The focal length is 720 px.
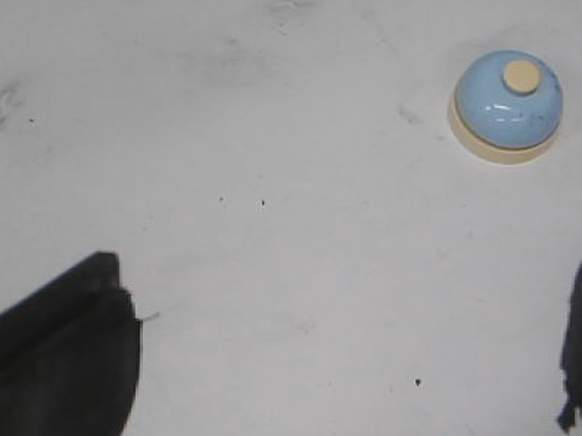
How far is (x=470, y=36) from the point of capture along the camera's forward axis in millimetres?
428

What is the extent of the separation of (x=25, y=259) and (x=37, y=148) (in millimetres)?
63

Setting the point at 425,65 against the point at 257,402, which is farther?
the point at 425,65

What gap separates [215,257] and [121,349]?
0.272 m

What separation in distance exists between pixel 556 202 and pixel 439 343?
103 millimetres

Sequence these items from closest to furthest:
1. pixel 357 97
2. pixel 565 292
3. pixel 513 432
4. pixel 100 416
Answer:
pixel 100 416 → pixel 513 432 → pixel 565 292 → pixel 357 97

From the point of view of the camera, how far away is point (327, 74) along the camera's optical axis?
41.9 centimetres

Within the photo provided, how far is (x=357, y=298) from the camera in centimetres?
36.6

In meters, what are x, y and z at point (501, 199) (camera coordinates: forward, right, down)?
(0.384, 0.114, -0.010)

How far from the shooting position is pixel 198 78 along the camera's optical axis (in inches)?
16.55

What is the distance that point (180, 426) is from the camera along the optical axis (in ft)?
1.136

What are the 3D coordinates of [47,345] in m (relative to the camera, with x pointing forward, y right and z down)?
(0.088, -0.028, 0.014)

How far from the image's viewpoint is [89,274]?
102 mm

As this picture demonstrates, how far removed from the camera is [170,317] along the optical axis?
1.200 ft

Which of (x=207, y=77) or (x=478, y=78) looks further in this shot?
(x=207, y=77)

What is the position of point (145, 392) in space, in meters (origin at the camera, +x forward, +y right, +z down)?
(0.353, -0.066, 0.079)

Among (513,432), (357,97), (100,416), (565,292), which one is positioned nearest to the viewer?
(100,416)

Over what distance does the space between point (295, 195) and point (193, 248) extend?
59mm

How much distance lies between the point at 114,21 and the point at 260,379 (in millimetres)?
230

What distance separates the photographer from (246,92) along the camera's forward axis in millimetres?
416

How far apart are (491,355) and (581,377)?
25.8 cm

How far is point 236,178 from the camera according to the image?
15.52 inches
